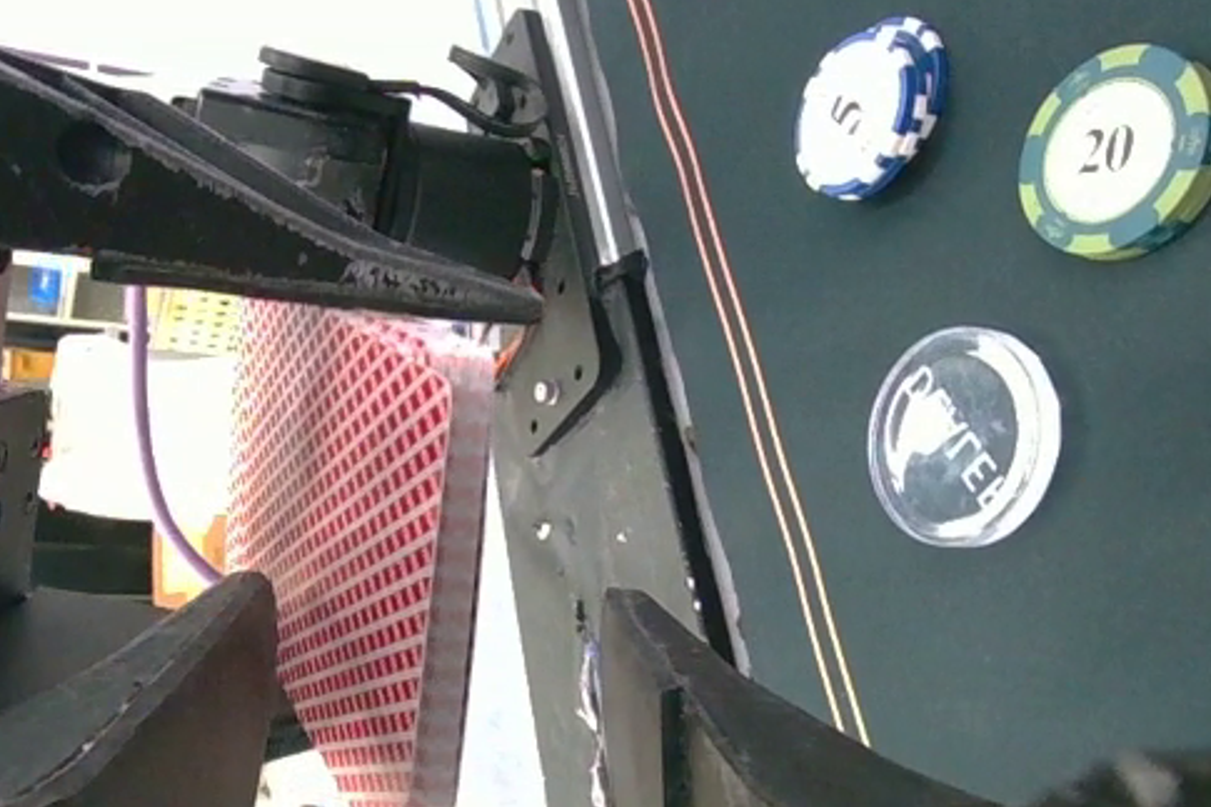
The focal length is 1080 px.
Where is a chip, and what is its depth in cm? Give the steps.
Pixel: (1122, 163)
Edges: (1090, 259), (1160, 48)
Size in pixels = sqrt((1160 - 1090)**2 + (259 - 48)**2) = 222 px
Physical size ~ 4.0 cm
Depth = focal length * physical size / size in pixels = 1080 * 4.0 / 222 = 19.5 cm
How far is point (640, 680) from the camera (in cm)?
10.5
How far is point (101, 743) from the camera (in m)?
0.086
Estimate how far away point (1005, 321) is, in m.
0.236
